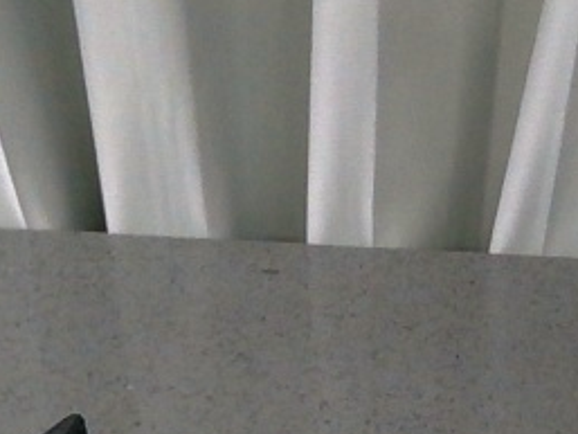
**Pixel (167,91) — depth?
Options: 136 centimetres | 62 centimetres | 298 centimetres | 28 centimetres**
62 centimetres

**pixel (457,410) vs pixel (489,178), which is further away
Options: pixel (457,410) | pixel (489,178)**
pixel (489,178)

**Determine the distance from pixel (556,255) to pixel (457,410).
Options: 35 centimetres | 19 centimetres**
19 centimetres

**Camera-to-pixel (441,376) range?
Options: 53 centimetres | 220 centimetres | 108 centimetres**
53 centimetres

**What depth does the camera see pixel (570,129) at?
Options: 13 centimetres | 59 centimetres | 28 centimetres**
59 centimetres

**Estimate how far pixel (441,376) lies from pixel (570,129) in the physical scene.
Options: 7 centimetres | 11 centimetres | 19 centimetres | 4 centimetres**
19 centimetres

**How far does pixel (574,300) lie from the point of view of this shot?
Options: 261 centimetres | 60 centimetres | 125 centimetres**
60 centimetres

